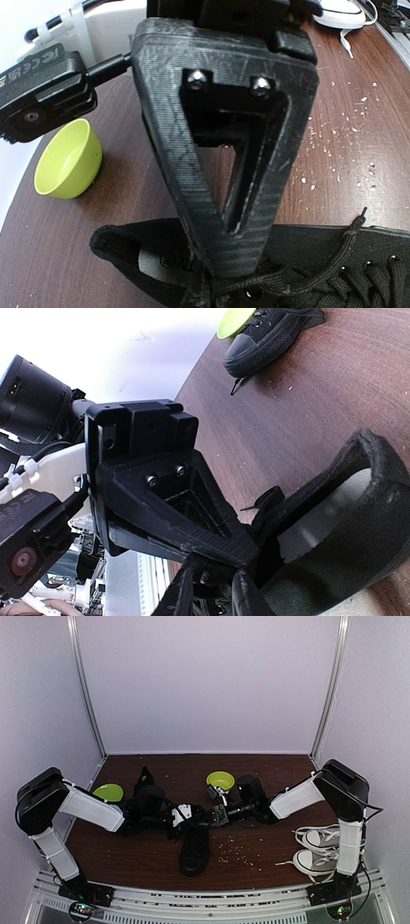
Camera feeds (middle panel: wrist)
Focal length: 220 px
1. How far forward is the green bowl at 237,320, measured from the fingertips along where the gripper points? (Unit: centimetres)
39.6 centimetres.
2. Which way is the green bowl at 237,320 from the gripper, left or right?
Right.
